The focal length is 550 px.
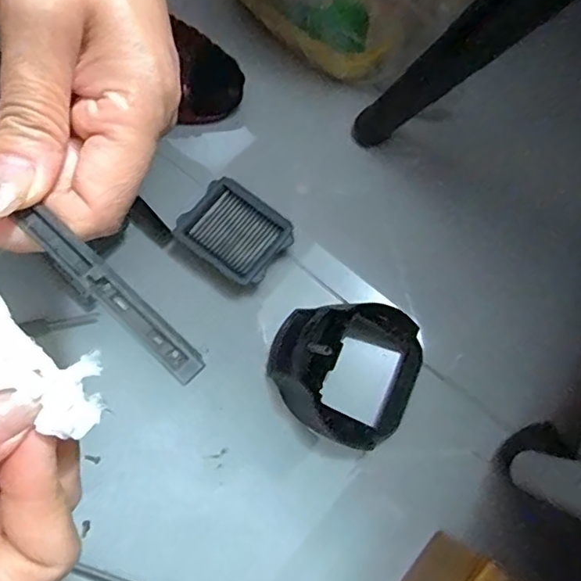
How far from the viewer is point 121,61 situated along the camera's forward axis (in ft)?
0.532

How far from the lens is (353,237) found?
0.714 meters

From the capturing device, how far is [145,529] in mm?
424

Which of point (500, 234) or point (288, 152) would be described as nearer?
point (500, 234)

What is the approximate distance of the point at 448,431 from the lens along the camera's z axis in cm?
45.4

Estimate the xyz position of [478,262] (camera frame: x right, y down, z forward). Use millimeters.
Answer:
(214, -32, 622)

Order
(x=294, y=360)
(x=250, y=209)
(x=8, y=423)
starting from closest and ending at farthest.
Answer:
(x=8, y=423)
(x=294, y=360)
(x=250, y=209)

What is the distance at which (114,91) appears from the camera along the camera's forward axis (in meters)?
0.164

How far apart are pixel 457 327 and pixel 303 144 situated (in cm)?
29.8

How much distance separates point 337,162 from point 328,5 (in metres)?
0.261

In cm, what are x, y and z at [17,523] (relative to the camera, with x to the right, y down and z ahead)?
(-7.6, 6.5, 15.0)

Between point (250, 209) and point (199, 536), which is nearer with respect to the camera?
point (199, 536)

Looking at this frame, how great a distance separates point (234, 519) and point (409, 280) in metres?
0.380

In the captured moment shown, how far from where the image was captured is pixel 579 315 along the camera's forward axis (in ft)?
1.825

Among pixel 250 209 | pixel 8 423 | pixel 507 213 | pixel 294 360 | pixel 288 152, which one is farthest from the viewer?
pixel 288 152

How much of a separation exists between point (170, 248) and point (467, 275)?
0.352 meters

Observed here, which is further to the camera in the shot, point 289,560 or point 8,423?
point 289,560

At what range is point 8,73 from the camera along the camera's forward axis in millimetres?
160

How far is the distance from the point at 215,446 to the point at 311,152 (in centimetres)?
40.1

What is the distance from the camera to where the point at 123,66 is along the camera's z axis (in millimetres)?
163

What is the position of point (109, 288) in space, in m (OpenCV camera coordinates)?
(-0.053, -0.001, 0.159)

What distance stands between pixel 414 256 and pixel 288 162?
0.671 ft

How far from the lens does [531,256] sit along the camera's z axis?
0.569 m
